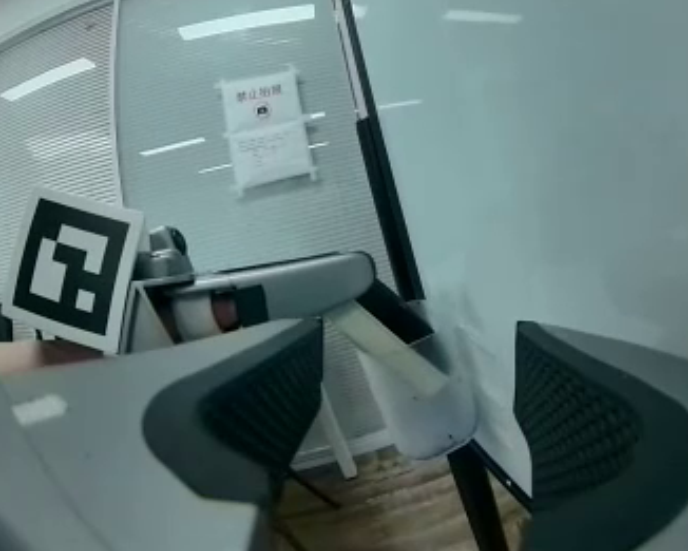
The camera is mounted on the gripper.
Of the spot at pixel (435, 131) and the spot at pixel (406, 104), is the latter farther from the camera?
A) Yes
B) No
A)
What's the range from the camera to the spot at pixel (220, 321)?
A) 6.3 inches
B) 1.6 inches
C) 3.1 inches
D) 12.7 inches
A)
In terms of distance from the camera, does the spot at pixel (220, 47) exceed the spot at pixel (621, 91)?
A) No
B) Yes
B)
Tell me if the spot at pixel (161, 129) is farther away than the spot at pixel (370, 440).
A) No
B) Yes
A)
